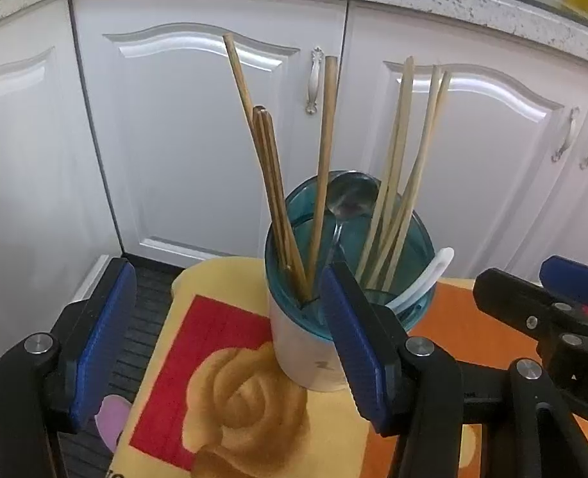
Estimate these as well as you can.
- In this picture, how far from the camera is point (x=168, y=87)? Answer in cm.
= 59.1
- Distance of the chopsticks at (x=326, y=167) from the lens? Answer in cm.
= 27.7
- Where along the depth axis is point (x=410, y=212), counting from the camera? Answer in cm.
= 28.0
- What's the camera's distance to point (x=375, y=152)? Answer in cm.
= 63.2
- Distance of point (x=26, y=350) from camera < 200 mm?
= Yes
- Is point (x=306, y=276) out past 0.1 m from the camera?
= Yes
